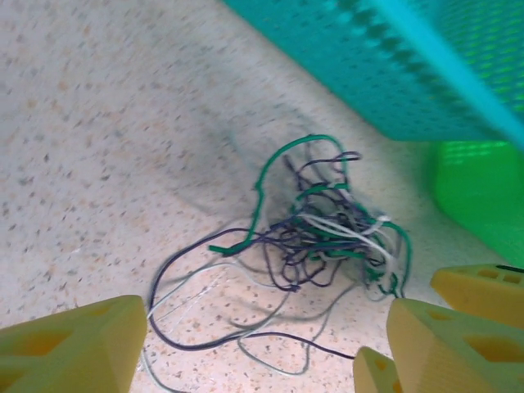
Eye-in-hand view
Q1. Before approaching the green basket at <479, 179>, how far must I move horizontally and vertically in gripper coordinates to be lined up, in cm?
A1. right 17.2 centimetres, down 3.2 centimetres

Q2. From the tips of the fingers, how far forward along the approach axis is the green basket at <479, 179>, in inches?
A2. 6.7 inches

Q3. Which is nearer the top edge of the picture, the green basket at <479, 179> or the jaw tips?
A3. the green basket at <479, 179>

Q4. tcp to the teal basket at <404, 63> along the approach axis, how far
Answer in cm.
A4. 12.5 centimetres

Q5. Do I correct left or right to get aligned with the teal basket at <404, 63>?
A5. right

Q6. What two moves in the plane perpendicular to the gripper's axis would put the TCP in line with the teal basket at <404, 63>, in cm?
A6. right 7.6 centimetres, up 5.9 centimetres

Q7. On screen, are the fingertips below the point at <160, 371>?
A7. no

